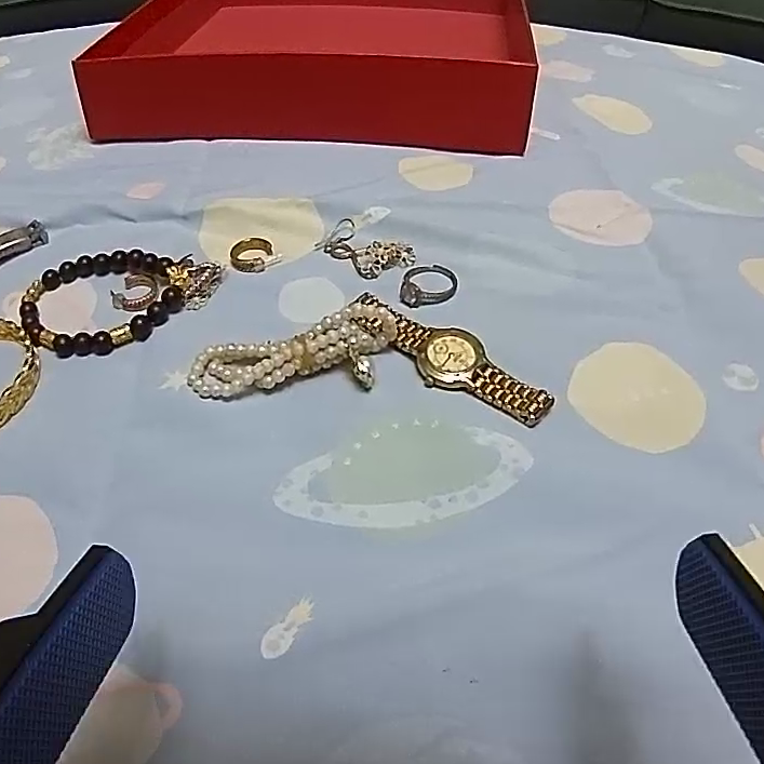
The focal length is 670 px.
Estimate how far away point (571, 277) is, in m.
0.25
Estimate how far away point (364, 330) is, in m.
0.22
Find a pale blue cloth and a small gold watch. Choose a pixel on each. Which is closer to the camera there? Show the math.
Pale blue cloth: at (407, 762), depth ≈ 13.3 cm
Small gold watch: at (450, 357), depth ≈ 21.9 cm
Depths: 13.3 < 21.9
Answer: pale blue cloth
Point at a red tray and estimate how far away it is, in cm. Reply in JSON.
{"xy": [438, 40], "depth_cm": 43.0}
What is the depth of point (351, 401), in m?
0.21
